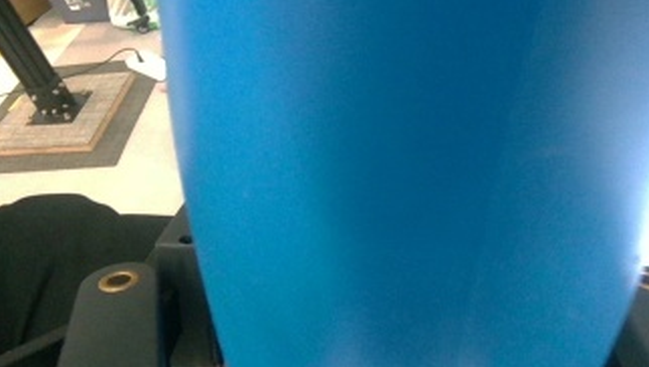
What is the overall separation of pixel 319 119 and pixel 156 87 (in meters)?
2.035

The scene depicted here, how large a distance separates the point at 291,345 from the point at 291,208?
2.3cm

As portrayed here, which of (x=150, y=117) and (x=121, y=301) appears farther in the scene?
(x=150, y=117)

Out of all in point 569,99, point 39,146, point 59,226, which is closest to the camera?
point 569,99

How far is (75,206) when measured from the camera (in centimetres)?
37.2

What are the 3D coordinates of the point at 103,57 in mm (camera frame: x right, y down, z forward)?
(-1140, -651, 2217)

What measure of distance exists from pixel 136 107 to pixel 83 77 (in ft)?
1.666

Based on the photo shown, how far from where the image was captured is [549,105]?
0.042 meters

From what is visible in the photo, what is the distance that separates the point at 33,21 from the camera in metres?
2.727

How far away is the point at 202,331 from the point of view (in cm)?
7.9

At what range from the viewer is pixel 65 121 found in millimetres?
1818

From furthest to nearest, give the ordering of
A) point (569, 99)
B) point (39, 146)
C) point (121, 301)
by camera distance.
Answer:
point (39, 146) → point (121, 301) → point (569, 99)

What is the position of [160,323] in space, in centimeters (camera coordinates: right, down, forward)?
(-2.5, 2.2, 6.7)

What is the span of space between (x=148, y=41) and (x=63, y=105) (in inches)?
23.50

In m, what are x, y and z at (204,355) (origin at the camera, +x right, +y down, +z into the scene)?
(-0.022, 0.031, 0.078)

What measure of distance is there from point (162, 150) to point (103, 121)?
387mm

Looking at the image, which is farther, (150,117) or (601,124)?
(150,117)

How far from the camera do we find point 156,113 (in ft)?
5.706

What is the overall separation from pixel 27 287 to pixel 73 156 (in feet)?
5.051

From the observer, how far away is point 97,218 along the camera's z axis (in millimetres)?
372

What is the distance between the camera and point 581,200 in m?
0.049

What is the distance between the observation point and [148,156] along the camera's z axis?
1.562 metres

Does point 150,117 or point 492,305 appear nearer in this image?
point 492,305
